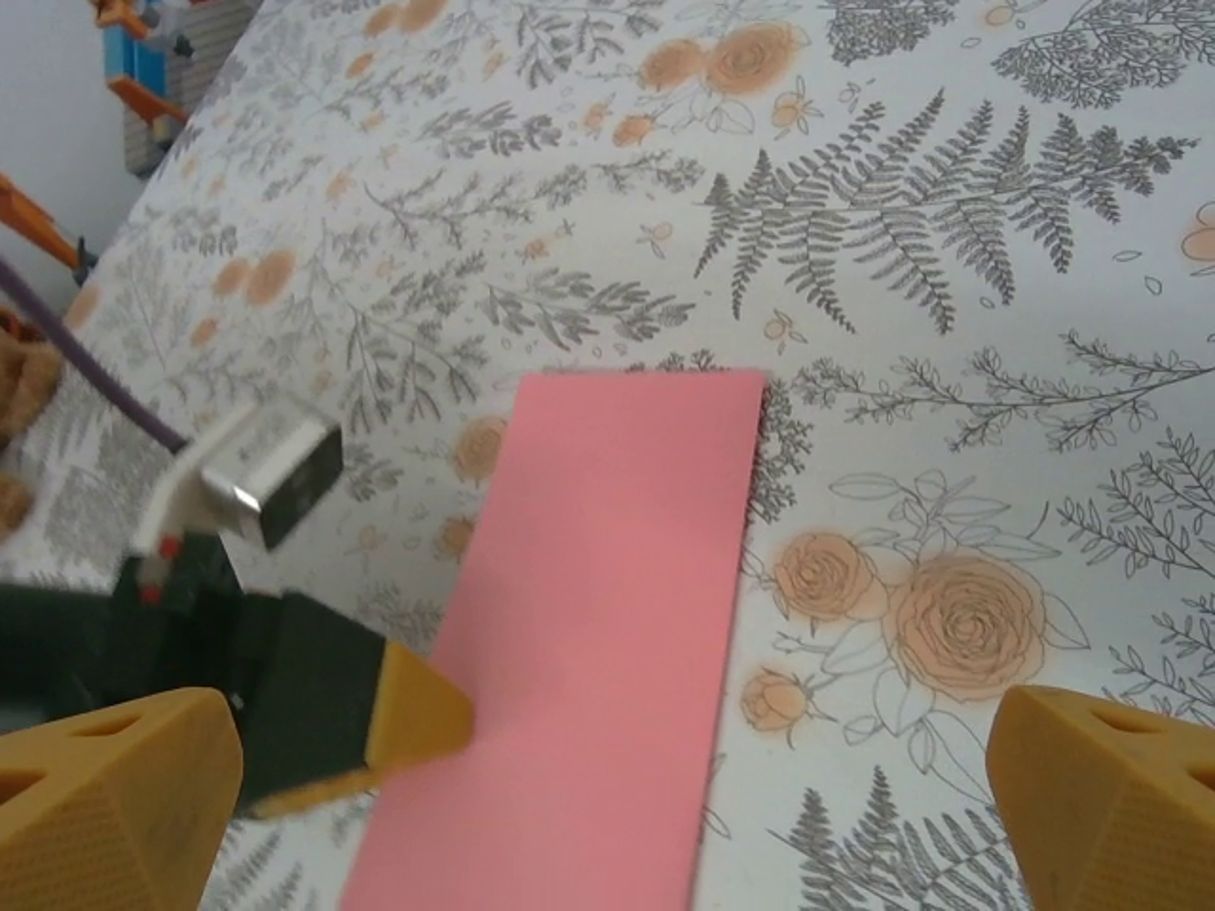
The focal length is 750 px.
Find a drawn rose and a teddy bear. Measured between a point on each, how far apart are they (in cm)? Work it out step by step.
Drawn rose: at (963, 625), depth ≈ 20.2 cm
Teddy bear: at (31, 365), depth ≈ 51.2 cm
Difference in the image plane ≈ 50.7 cm
Depth difference = 51.2 − 20.2 = 31.0 cm
Total distance = √(difference in the image plane² + depth difference²) = √(50.7² + 31.0²) = 59.4 cm
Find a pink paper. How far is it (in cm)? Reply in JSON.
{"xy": [583, 636], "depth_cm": 24.7}
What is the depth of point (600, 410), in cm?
28.4
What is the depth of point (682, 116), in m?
0.329
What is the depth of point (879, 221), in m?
0.262
